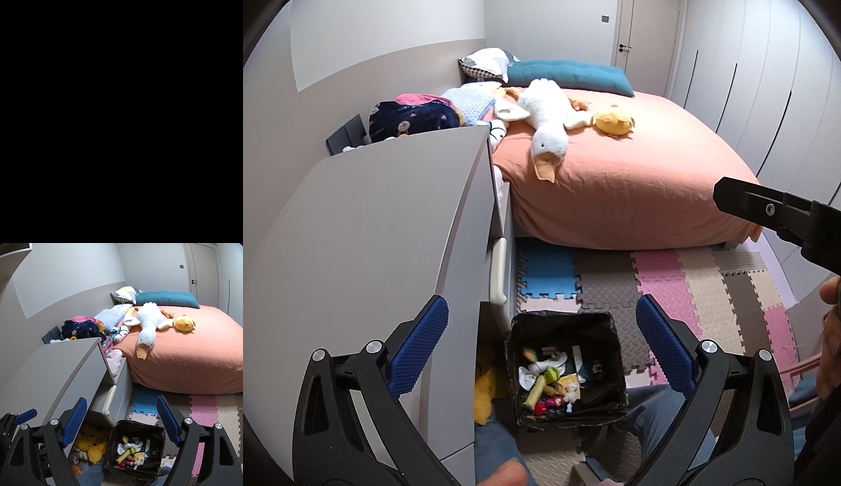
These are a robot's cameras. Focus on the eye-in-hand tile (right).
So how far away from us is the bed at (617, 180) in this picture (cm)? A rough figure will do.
83 cm

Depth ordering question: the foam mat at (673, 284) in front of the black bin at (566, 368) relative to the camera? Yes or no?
no

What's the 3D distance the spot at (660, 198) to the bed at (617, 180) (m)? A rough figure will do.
0.21 m

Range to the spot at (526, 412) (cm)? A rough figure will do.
64 cm

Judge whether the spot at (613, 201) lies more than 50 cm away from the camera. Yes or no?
yes

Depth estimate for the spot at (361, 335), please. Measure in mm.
140 mm

